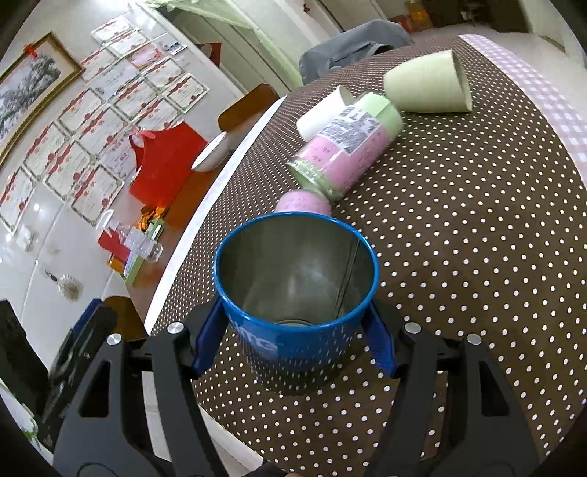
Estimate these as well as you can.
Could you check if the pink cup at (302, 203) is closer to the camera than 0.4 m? yes
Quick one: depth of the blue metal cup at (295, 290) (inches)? Roughly 5.3 in from the viewpoint.
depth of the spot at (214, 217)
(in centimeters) 44.8 cm or so.
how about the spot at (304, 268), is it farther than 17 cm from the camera no
